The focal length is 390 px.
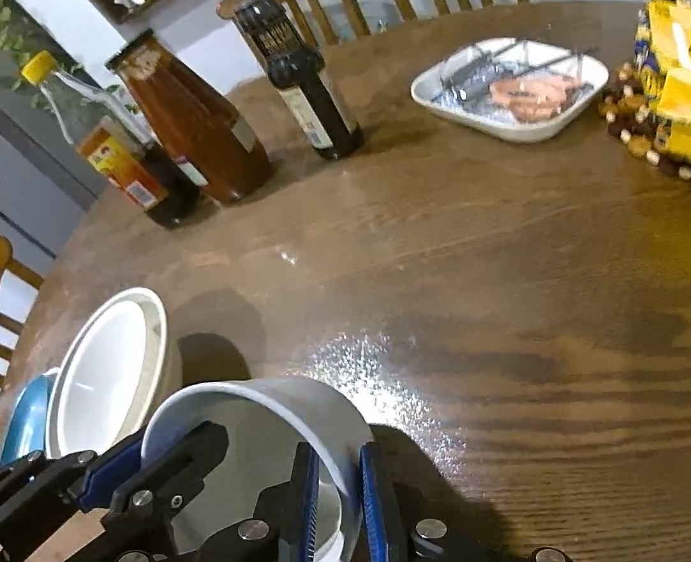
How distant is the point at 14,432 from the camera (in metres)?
0.304

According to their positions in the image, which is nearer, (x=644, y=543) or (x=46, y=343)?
(x=644, y=543)

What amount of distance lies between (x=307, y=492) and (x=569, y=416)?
12.7cm

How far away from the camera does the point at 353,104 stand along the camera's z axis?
1.283 ft

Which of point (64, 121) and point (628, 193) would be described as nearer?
point (628, 193)

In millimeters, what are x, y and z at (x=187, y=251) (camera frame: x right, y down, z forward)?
(-150, -32, 357)

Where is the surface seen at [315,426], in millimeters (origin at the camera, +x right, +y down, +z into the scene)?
(-9, 42, 107)

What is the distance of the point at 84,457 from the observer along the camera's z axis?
0.112 metres

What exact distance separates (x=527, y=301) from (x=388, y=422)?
9.5 cm

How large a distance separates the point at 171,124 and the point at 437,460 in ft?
1.044

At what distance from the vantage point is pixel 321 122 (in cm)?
30.3

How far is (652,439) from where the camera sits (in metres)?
0.123

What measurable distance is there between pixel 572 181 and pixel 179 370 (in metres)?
0.275

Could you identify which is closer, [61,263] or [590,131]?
[590,131]

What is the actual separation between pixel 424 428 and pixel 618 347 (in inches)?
4.10

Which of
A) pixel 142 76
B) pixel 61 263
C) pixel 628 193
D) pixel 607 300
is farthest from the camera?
pixel 61 263

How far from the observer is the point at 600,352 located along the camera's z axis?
0.516 ft

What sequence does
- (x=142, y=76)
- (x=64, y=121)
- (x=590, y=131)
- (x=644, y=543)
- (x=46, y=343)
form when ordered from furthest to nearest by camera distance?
(x=46, y=343), (x=64, y=121), (x=142, y=76), (x=590, y=131), (x=644, y=543)

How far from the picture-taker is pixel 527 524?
12.8 cm

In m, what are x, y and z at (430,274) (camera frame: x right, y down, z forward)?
(0.049, -0.005, 0.224)

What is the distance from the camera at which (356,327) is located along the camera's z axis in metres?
0.223

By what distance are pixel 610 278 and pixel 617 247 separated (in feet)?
0.074

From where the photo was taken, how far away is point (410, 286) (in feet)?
0.736
